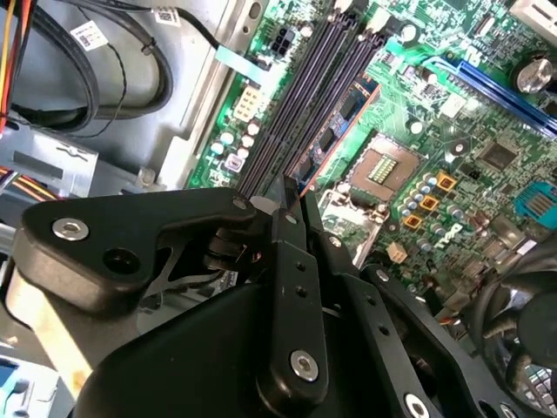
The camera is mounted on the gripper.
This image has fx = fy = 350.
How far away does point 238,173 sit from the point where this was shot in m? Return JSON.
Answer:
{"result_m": 0.25}
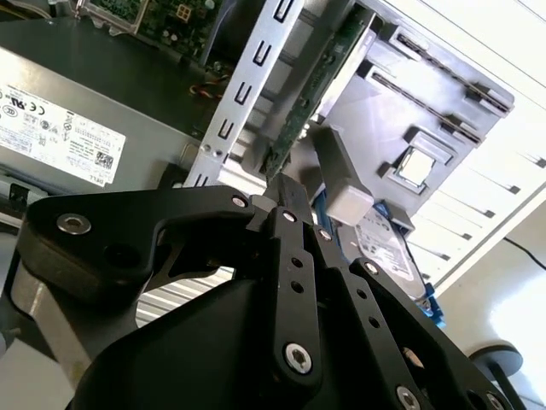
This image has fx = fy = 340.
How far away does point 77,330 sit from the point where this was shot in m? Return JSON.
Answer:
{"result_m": 0.06}
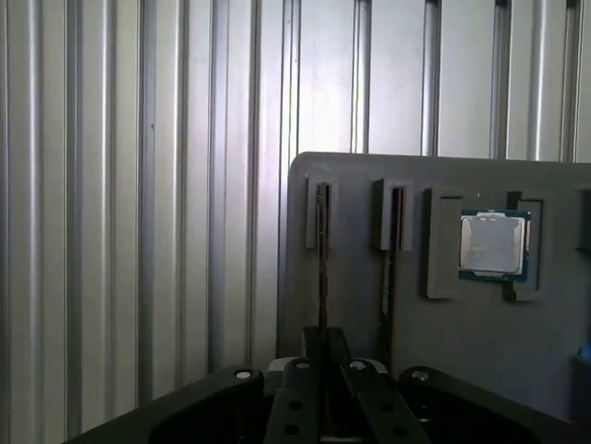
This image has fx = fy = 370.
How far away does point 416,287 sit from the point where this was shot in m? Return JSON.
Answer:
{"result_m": 0.20}
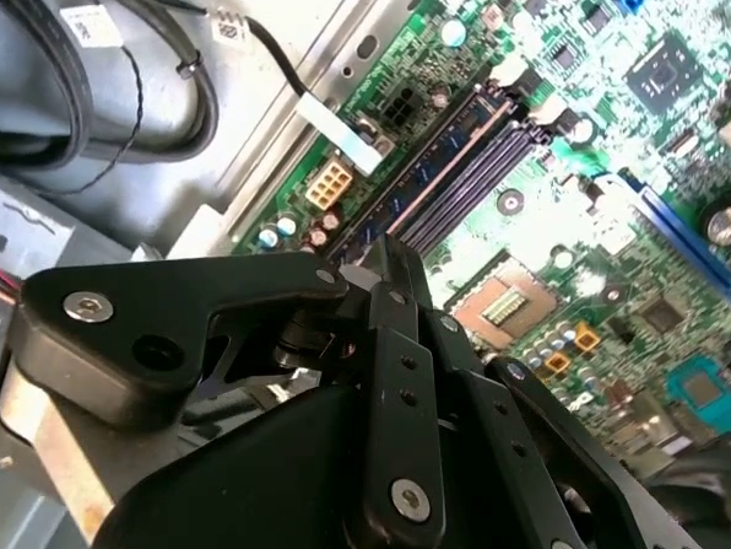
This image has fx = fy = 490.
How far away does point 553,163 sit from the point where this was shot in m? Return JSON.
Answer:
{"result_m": 0.20}
